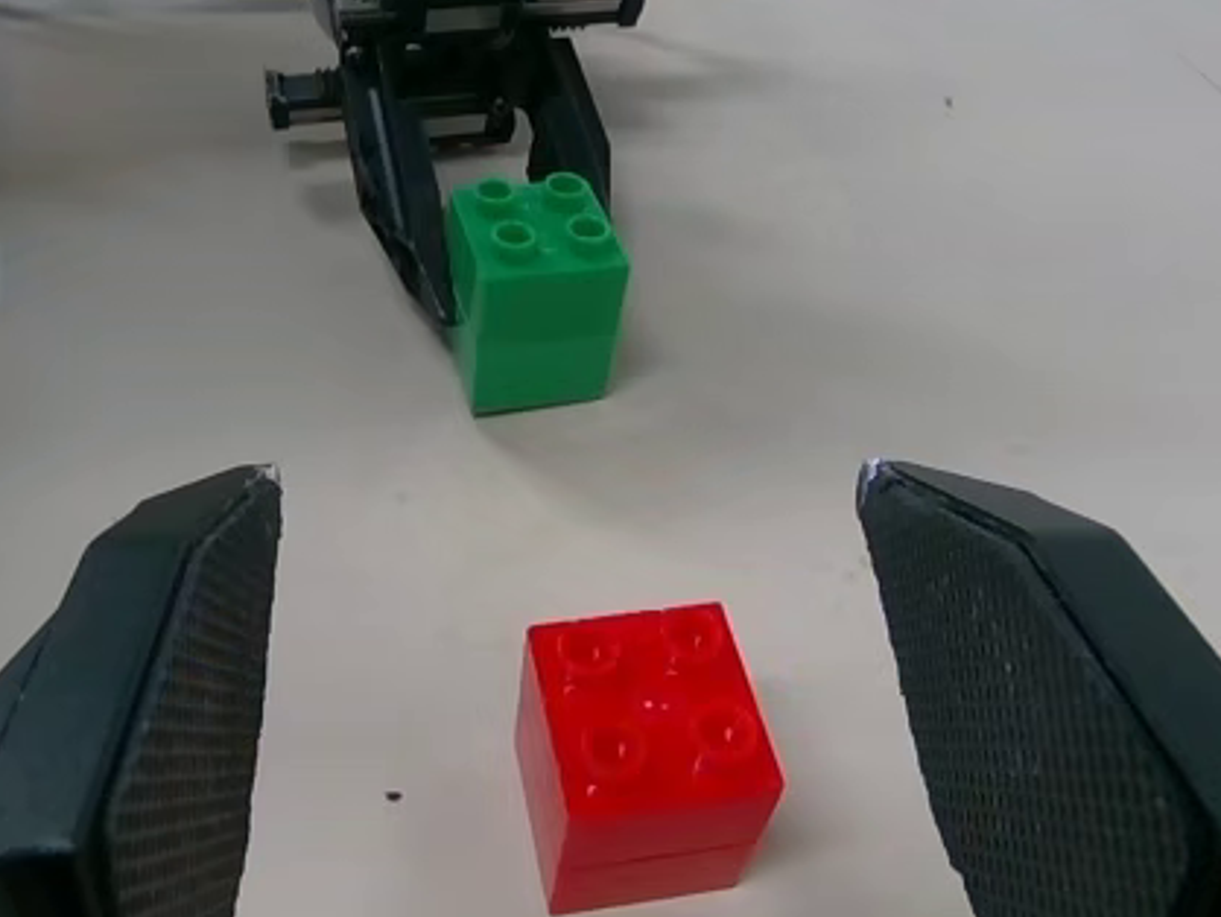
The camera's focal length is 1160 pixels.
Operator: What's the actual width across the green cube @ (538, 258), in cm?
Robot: Around 3.3 cm across.
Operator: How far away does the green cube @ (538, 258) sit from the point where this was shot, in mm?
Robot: It's 218 mm away.
